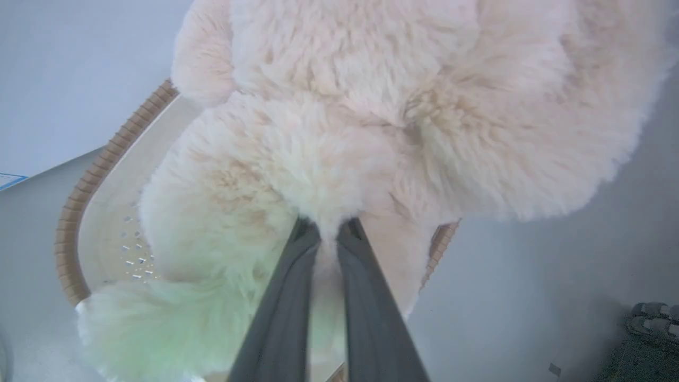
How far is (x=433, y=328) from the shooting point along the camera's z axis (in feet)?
1.13

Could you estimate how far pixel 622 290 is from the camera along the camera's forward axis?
1.176 ft

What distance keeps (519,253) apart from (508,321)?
9.6 cm

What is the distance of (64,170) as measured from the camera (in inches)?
12.51

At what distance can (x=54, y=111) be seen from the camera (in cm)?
24.6

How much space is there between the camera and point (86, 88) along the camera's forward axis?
0.24 meters

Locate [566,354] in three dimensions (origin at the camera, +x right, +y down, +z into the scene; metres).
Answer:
(0.316, 0.211, 0.340)

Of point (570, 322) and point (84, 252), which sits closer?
point (84, 252)

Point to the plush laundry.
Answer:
(372,133)

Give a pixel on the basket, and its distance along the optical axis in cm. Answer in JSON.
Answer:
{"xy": [96, 212], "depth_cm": 20.4}

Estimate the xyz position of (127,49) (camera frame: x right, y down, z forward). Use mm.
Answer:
(-187, -136, 220)

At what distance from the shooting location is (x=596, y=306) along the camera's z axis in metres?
0.35

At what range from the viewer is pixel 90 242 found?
0.634ft

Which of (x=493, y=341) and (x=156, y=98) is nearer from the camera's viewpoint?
(x=156, y=98)

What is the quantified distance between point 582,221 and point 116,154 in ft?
1.91

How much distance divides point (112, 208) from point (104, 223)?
0.047 feet

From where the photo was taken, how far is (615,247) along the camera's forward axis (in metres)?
0.37

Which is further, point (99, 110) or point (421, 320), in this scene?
point (421, 320)

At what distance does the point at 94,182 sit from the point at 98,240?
0.05 m
